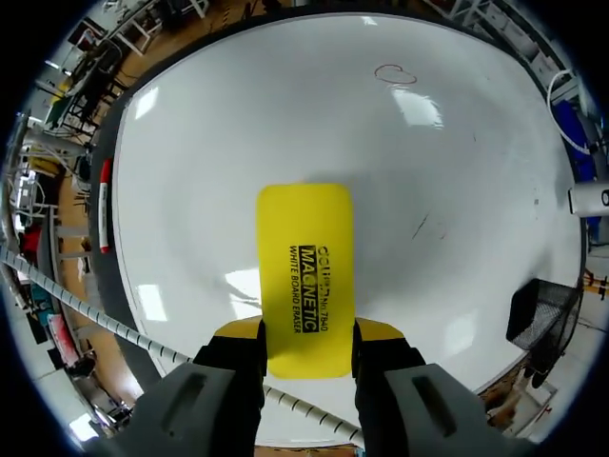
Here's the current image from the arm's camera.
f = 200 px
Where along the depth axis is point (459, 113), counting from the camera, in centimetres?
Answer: 14.2 centimetres
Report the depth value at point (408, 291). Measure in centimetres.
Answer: 14.9 centimetres
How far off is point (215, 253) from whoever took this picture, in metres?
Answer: 0.161 metres
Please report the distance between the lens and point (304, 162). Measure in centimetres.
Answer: 15.5 centimetres
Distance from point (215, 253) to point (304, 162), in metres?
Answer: 0.108 metres
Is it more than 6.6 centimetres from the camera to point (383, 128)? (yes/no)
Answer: Yes
